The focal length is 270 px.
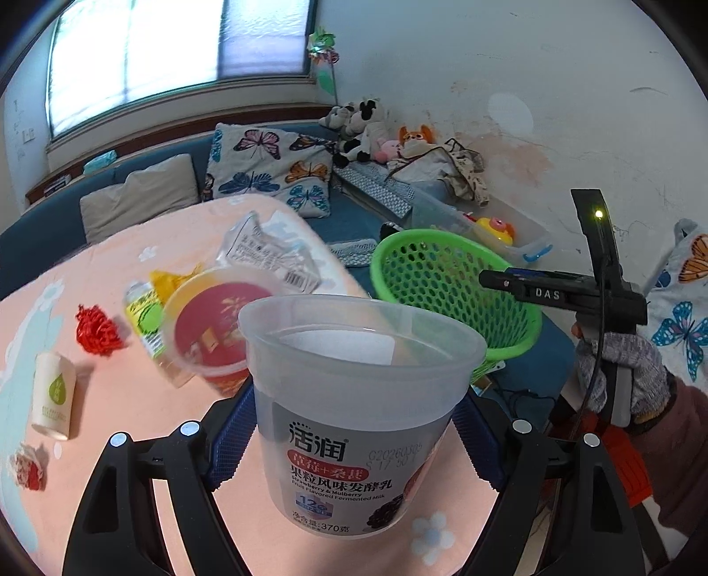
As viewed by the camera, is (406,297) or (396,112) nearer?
(406,297)

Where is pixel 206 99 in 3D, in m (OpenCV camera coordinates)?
(-0.968, -1.335, 1.230)

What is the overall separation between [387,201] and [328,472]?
42.26 inches

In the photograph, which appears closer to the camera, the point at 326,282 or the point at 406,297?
the point at 326,282

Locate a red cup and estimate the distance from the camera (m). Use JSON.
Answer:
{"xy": [213, 328], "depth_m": 0.172}

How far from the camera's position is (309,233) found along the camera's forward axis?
17.74 inches

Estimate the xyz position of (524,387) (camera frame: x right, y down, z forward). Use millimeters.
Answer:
(453, 229, 592)

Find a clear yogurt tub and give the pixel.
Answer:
[354, 417]

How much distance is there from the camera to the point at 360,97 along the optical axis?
1.231 m

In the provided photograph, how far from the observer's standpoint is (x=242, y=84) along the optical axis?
129.6 centimetres

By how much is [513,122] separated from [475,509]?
104.5 cm

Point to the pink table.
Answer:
[111, 399]

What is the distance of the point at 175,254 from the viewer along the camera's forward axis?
0.374 m

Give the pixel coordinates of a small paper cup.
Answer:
(53, 395)

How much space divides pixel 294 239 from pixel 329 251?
0.065 metres

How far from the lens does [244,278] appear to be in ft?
0.624

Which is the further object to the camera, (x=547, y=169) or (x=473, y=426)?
(x=547, y=169)

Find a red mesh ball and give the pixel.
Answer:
(98, 332)

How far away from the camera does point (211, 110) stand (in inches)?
51.43

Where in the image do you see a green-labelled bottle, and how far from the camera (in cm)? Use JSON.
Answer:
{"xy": [146, 319], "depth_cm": 22.2}

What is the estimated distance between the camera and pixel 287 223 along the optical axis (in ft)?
1.518

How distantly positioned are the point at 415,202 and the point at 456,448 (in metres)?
0.795

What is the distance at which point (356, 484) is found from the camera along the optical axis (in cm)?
7.1
